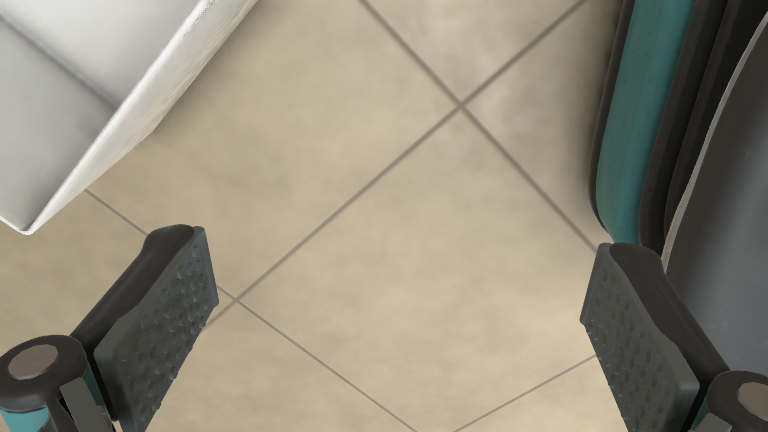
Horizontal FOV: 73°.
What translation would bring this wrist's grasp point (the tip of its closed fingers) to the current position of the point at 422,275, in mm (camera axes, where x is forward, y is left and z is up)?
(676, -56, -78)

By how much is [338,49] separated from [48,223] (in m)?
0.533

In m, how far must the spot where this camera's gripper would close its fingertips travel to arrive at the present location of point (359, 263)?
0.676

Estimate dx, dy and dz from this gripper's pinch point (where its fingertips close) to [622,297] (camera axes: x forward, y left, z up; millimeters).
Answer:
(-25, -47, -3)

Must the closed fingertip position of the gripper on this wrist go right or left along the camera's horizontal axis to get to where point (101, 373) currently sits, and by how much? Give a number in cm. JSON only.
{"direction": "left", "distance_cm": 5.6}

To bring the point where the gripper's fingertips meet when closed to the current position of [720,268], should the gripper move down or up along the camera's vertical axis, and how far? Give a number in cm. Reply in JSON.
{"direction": "down", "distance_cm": 2.4}

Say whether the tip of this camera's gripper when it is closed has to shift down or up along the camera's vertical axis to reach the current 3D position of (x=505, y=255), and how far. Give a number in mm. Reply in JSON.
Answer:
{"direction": "down", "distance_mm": 45}

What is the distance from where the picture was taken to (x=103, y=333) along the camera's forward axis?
0.100 metres

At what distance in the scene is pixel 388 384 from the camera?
0.941 m

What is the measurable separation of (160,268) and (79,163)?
0.400 meters

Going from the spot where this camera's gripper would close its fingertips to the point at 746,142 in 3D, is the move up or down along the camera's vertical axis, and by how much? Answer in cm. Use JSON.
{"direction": "up", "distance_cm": 6.2}

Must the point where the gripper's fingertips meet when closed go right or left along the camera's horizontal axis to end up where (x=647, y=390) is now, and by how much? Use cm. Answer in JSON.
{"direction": "right", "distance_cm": 4.7}

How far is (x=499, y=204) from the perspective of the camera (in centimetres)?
74.0

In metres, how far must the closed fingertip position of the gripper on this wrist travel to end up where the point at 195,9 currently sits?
0.325

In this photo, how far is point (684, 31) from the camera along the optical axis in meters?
0.477

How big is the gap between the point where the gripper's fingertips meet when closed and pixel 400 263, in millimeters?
670

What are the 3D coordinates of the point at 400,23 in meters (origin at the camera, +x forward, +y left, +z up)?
(0.623, -0.020, 0.229)

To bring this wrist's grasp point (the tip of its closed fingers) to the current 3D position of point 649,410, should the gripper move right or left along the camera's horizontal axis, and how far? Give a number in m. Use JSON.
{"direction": "right", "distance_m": 0.047}

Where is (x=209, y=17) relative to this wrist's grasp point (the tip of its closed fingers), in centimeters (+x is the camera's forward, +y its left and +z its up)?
(29.7, 14.8, 17.8)
